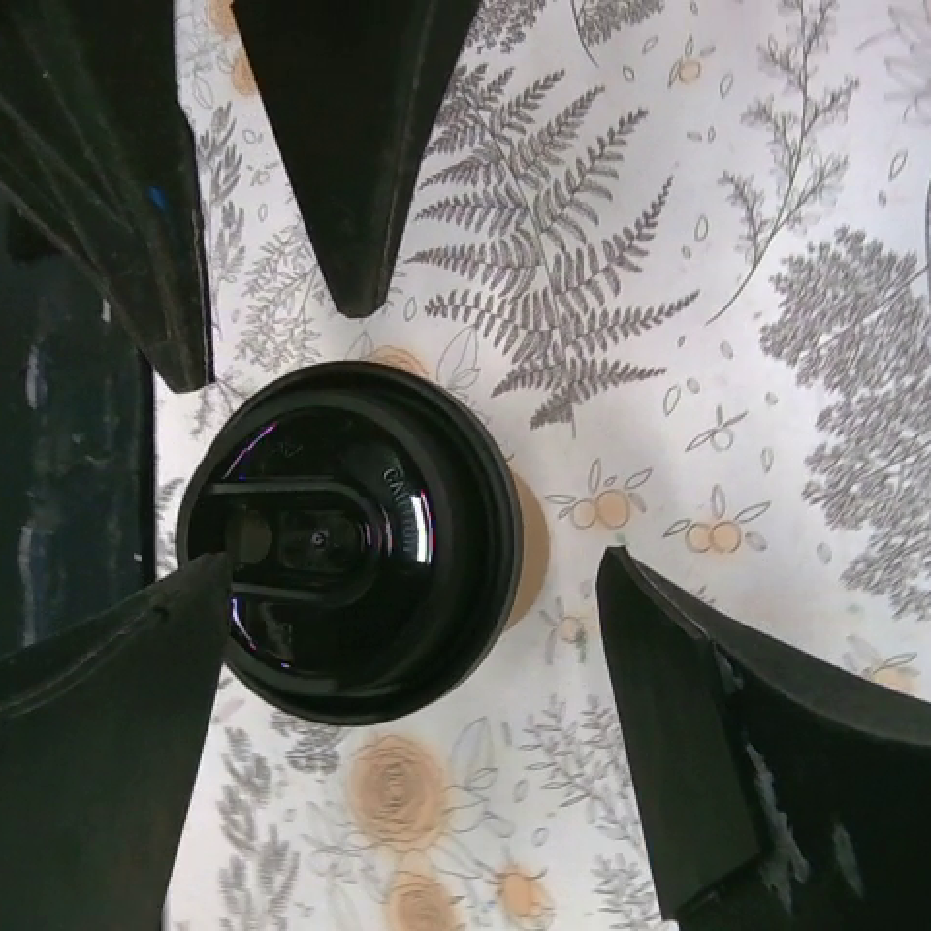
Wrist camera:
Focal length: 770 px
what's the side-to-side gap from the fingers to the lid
left by 0.5 in
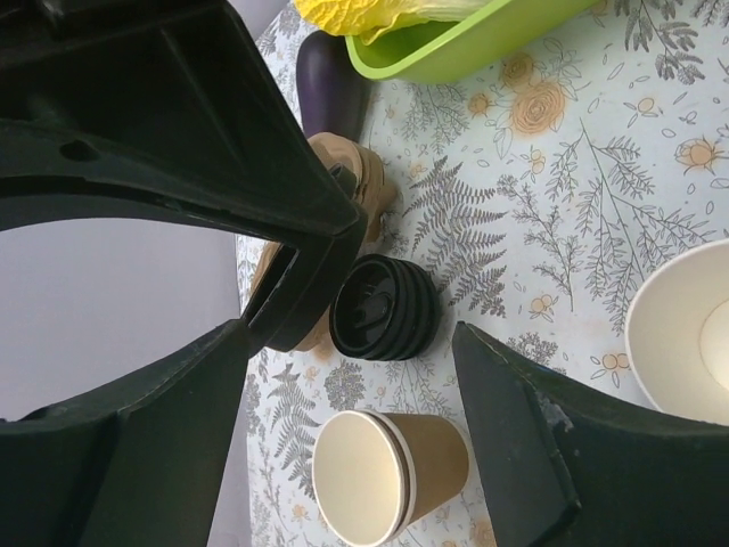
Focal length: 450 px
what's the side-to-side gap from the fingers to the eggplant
left by 0.9 in
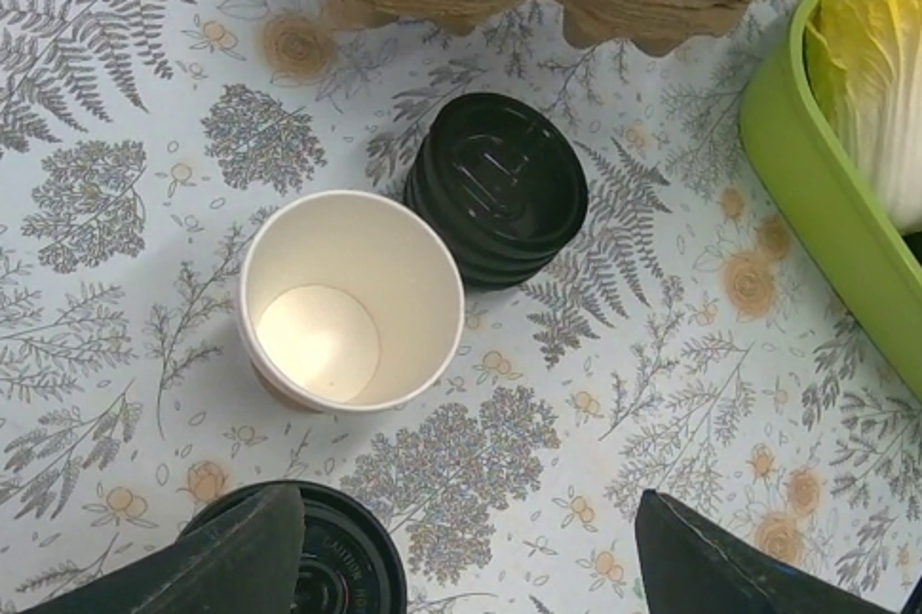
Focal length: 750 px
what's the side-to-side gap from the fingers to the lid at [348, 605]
left by 1.8 in
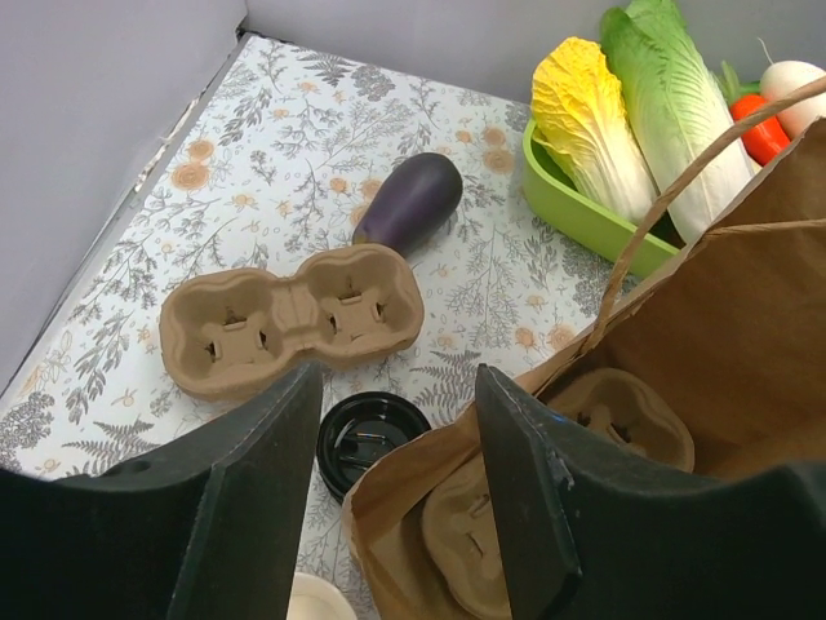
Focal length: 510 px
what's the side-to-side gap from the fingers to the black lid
left by 1.0 in
